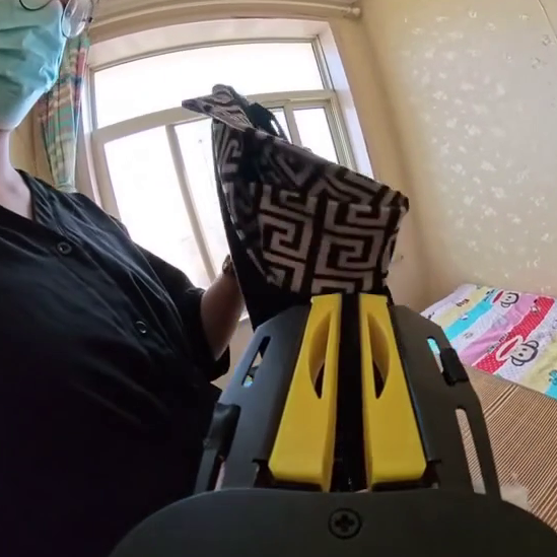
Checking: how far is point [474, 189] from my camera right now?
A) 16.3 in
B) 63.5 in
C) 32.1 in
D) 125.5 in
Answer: B)
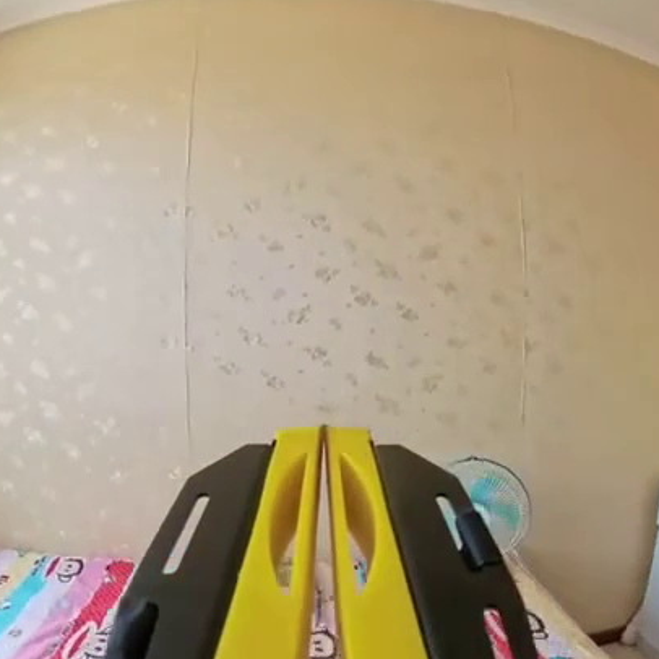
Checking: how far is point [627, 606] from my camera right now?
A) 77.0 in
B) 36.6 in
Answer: A)
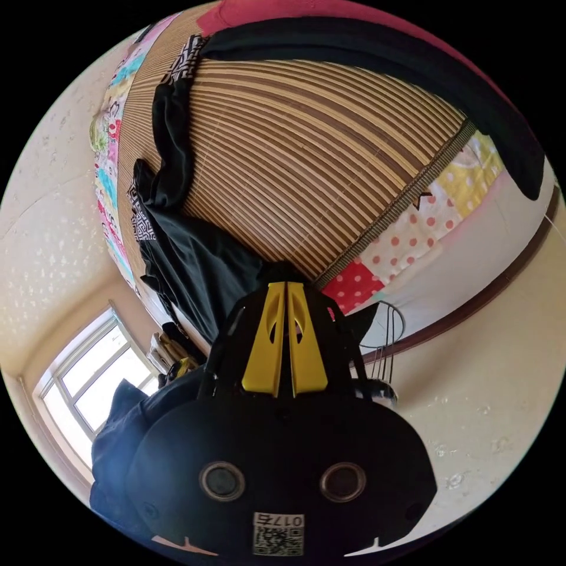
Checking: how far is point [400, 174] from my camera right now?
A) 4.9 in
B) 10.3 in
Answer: A)
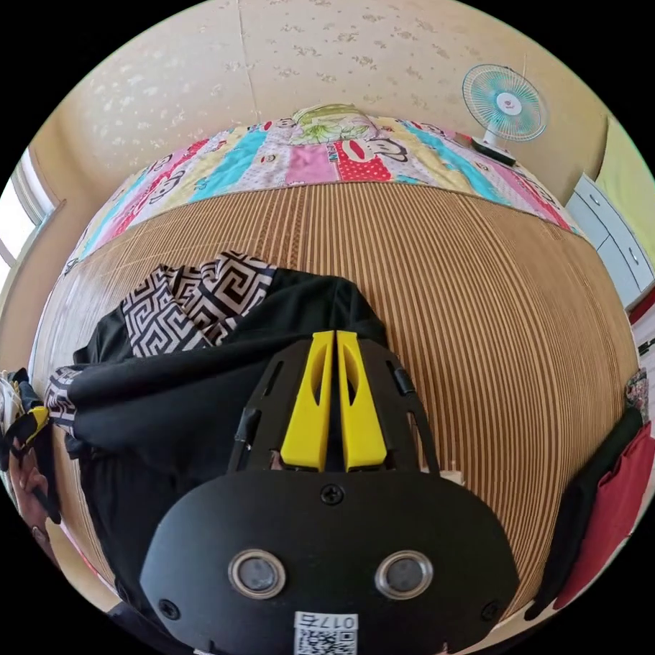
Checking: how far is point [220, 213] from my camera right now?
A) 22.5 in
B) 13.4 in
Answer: B)
